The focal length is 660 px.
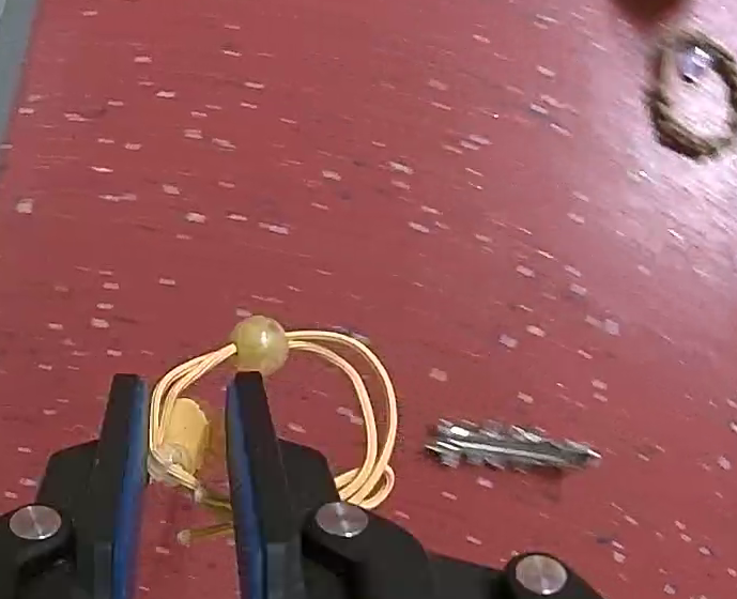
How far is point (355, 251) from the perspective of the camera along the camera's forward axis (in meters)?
0.26

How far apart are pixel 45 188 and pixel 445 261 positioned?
7.11 inches

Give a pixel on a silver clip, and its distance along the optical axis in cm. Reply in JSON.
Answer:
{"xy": [510, 448], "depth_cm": 23.8}

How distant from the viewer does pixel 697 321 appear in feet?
0.81

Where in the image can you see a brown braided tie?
(697,101)

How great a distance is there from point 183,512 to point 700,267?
0.757 feet

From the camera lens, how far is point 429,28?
272 millimetres

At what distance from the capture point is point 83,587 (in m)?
0.07

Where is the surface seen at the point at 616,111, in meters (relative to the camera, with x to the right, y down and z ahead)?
(0.111, -0.075, 0.262)

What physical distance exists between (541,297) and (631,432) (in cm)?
6.5

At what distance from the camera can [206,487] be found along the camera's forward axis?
4.70 inches

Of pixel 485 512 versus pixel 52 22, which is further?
pixel 52 22

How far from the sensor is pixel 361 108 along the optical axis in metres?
0.27

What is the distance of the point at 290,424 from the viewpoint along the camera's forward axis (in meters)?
0.25

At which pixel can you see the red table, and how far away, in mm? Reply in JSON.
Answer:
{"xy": [307, 36], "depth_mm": 275}

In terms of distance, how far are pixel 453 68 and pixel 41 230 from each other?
197mm

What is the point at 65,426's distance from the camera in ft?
0.83

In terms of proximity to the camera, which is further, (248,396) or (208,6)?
(208,6)

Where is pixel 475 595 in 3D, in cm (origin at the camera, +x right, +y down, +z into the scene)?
(1.5, 3.5, 7.4)

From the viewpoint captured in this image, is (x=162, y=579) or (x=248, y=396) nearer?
(x=248, y=396)
